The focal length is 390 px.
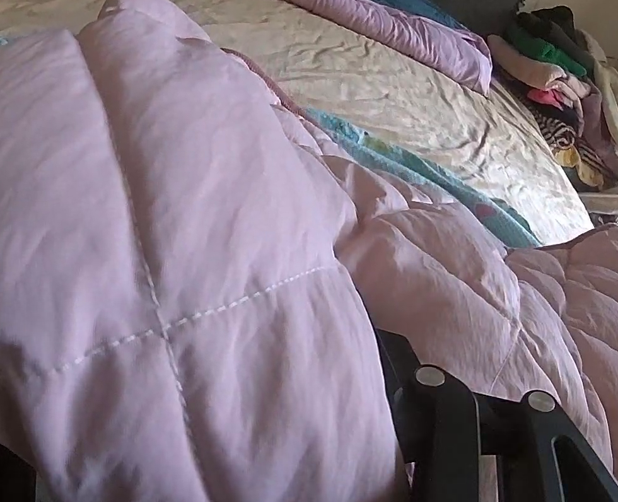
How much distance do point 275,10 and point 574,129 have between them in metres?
1.377

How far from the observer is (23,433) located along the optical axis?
0.046m

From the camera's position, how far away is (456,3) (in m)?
1.473

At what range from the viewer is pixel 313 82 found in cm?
58.2

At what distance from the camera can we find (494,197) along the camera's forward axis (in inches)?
23.84

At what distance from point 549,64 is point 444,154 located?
3.886 ft

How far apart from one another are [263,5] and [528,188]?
0.747 m

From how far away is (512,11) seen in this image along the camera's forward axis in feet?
4.849

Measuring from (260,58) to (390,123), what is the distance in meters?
0.240

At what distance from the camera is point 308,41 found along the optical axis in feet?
2.392

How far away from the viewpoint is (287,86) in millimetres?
539

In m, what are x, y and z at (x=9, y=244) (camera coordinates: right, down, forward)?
(-0.054, 0.000, 0.055)

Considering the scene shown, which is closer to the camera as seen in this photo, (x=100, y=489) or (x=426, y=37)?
(x=100, y=489)

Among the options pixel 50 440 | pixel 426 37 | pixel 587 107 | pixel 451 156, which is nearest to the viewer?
pixel 50 440

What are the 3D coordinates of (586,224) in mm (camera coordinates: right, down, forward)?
(686, -43, 775)

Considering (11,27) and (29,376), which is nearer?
(29,376)

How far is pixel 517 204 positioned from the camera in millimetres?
639

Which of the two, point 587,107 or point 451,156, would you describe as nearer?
point 451,156

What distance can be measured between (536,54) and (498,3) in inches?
15.25

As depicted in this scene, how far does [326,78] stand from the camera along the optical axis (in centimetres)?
62.2

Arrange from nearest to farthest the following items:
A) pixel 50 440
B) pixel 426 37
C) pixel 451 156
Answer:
1. pixel 50 440
2. pixel 451 156
3. pixel 426 37

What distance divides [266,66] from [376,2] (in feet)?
2.115

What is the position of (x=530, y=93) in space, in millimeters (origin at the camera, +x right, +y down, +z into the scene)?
(969, -633, 1360)
